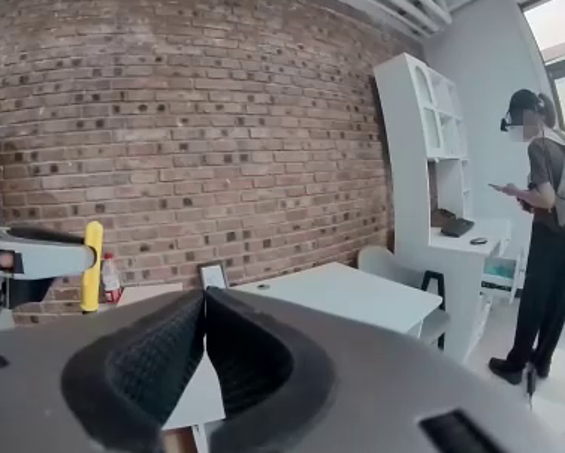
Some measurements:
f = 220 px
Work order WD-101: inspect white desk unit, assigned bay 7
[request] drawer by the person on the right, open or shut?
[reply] The drawer is pulled open.
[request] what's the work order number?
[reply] WD-101
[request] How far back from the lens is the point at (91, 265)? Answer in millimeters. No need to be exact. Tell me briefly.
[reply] About 169 millimeters.
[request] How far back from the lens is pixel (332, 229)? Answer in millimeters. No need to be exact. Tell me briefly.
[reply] Somewhere near 1413 millimeters.
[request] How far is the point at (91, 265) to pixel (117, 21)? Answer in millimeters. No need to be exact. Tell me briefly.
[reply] 1279 millimeters
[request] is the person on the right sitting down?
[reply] No, they're standing.
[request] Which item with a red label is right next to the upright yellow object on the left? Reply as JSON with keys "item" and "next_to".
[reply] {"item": "bottle with red label", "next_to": "upright yellow object"}
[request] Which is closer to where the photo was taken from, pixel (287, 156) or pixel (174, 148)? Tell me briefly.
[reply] That's pixel (174, 148).
